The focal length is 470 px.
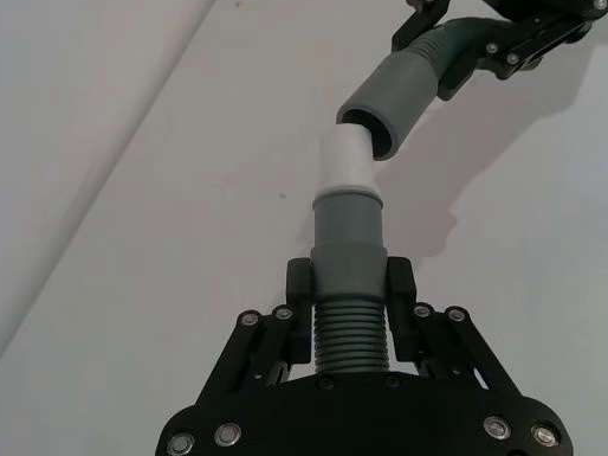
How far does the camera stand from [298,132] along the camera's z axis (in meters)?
0.413

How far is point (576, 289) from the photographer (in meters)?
0.290

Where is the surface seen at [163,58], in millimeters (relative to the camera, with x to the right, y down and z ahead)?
(-148, -180, 499)

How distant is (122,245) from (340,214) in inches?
10.05

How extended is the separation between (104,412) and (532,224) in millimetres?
303

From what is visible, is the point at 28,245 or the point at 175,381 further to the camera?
the point at 28,245

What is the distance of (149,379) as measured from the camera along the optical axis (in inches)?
11.60

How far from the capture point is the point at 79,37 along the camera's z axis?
407mm

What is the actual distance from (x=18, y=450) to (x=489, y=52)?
32.6 cm

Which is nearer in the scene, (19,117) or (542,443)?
(542,443)

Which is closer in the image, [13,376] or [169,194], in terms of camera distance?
[13,376]

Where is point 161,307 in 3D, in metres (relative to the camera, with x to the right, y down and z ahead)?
(-0.097, 0.054, 0.325)

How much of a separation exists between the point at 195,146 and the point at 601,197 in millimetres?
328

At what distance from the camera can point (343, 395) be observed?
0.334ft

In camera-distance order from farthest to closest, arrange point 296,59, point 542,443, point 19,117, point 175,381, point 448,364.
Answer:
point 296,59
point 19,117
point 175,381
point 448,364
point 542,443

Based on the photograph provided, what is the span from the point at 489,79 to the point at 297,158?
0.572 feet

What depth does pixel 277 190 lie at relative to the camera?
377 mm

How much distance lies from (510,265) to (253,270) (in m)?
0.177

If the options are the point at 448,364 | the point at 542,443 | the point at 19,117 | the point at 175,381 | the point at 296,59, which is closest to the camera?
the point at 542,443

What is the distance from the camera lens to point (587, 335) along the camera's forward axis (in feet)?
0.902

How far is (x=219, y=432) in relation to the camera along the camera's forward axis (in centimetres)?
9.7

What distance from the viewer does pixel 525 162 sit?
33.8 centimetres

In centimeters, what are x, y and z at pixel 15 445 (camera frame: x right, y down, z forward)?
(-16.7, 12.6, 28.1)
